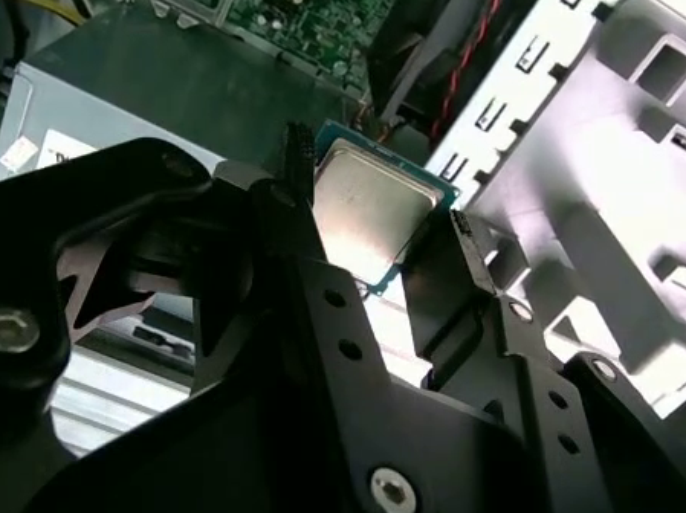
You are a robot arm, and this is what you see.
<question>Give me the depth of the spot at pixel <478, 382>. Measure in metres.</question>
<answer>0.110</answer>
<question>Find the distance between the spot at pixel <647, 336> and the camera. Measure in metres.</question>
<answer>0.304</answer>
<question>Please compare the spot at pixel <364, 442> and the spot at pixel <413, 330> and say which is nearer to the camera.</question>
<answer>spot at pixel <364, 442></answer>
